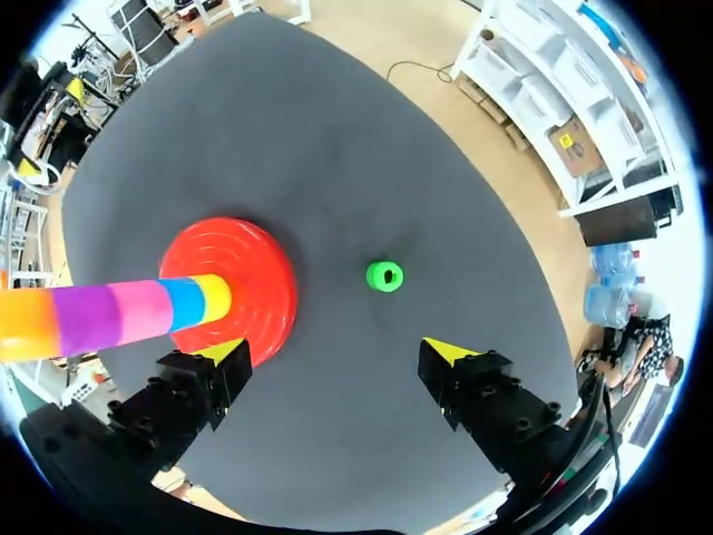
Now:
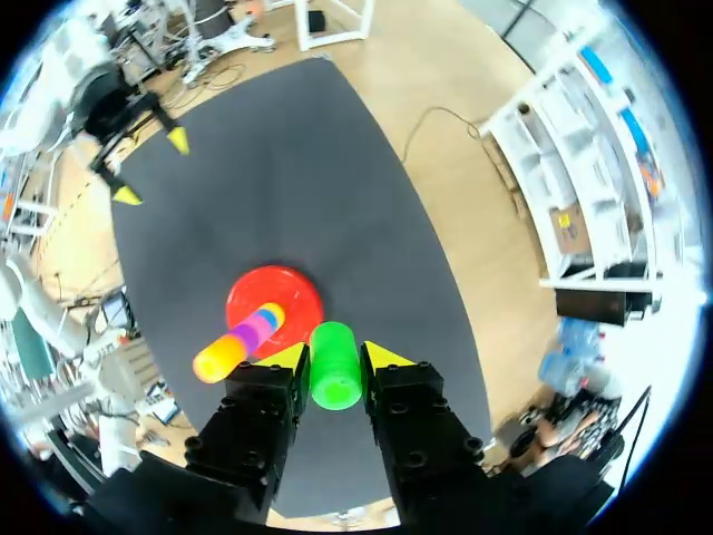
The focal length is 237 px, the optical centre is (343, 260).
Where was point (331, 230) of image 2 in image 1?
[279, 146]
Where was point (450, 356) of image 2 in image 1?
[515, 297]
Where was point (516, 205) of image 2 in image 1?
[512, 138]
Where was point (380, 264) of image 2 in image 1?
[365, 172]
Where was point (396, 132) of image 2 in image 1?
hidden
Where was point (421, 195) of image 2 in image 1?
hidden
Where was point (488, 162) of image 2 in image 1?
[470, 102]
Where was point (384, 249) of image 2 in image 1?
[365, 149]
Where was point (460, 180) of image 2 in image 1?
[446, 124]
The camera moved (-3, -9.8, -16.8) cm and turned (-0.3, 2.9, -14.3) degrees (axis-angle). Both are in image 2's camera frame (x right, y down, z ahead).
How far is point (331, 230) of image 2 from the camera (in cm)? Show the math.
In image 1: (279, 146)
Lens distortion: too large to triangulate
Depth by eye ≈ 41.2 cm
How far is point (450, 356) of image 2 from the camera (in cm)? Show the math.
In image 1: (515, 297)
Lens distortion: too large to triangulate
Depth by eye ≈ 41.7 cm
